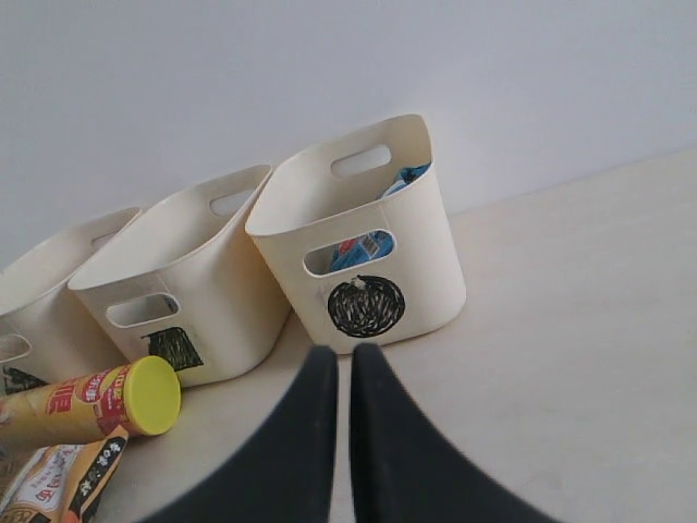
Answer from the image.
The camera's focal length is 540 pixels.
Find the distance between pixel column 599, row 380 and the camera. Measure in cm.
about 37.1 cm
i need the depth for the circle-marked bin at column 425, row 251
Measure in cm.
about 45.1 cm
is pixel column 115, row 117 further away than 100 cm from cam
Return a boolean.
false
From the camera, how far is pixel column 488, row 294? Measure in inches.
about 19.8 in
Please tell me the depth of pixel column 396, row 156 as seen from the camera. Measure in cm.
about 63.8 cm
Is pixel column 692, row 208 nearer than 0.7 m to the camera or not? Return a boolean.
true
